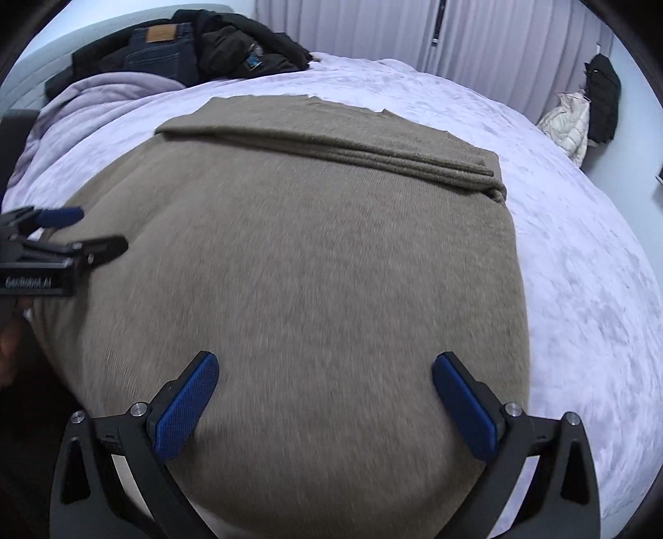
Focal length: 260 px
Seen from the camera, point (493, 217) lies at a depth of 0.163 metres.
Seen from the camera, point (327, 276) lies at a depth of 0.124 metres.
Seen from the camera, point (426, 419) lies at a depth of 0.085 metres.
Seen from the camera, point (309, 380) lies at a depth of 0.093 metres.
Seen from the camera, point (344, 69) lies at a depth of 0.713 metres.
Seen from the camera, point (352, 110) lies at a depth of 0.322 metres.
